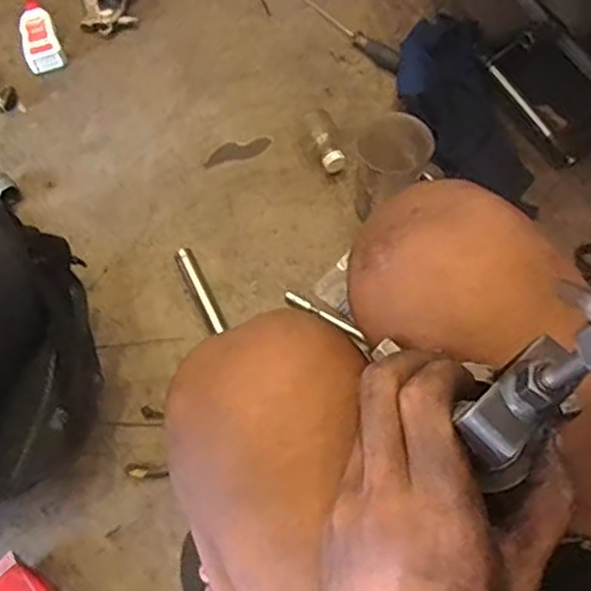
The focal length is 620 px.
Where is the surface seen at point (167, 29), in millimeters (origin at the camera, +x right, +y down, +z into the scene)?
(-219, -456, 1055)

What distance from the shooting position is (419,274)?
0.277 m

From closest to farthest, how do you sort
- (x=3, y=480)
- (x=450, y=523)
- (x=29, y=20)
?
(x=450, y=523), (x=3, y=480), (x=29, y=20)

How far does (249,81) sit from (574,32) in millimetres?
475

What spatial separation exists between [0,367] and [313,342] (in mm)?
346

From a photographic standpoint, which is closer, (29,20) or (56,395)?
(56,395)

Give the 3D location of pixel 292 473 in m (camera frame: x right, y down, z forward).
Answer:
(-0.002, 0.079, 0.274)

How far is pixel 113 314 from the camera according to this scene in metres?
0.792

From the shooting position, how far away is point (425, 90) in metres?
0.898

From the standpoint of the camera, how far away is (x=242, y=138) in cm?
93.9

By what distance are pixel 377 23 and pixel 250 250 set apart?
0.504 metres

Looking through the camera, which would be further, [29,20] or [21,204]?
[29,20]

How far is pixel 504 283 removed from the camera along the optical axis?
0.898ft

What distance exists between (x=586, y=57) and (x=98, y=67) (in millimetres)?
725

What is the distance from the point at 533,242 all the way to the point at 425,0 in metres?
0.931

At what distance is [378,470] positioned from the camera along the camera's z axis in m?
0.225

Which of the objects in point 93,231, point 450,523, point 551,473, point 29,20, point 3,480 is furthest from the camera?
point 29,20

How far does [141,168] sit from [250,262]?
0.769 ft

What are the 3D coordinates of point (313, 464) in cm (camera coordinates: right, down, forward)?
(0.8, 7.5, 27.5)

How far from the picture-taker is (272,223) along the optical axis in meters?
0.863

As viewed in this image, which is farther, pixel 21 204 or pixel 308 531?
pixel 21 204

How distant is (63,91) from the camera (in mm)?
983

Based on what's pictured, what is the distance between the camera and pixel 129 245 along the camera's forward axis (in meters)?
0.848
